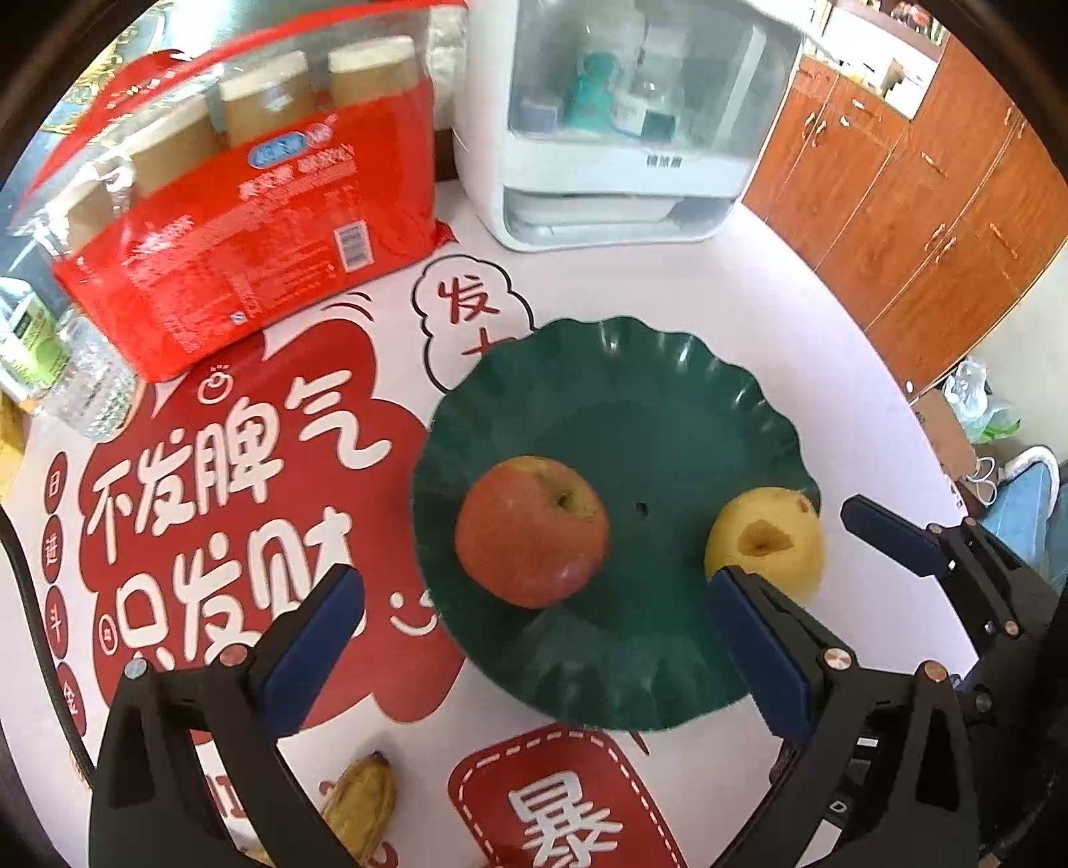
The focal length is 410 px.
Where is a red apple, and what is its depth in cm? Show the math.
Position in the image: (535, 531)
Opposite edges: (475, 483), (588, 582)
Span in pixels = sqrt((588 - 475)^2 + (582 - 483)^2) = 150 px
Real span ≈ 6.4 cm
Distance from the camera = focal length * real span / span in pixels = 410 * 6.4 / 150 = 17.5 cm
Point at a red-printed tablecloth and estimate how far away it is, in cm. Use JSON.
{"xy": [221, 501], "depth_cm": 20.6}
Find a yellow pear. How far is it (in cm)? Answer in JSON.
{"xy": [765, 541], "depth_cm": 17.3}
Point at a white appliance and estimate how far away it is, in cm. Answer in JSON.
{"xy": [621, 134], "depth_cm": 22.0}
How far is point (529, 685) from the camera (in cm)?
16.7
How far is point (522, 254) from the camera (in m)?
0.32
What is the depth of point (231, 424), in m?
0.23
